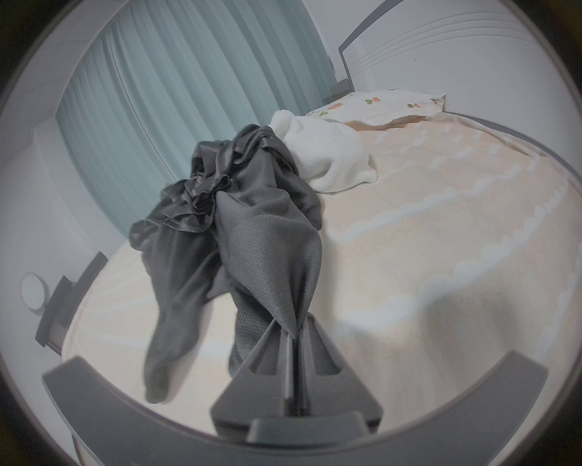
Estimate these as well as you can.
**Who's closer to the camera, the spot at (153, 273) or the spot at (168, 348)?**
the spot at (168, 348)

**Who's closer to the camera, the spot at (396, 144) or the spot at (244, 234)?**
the spot at (244, 234)

**Who's closer to the camera, the spot at (283, 89) or the spot at (388, 268)?**
the spot at (388, 268)

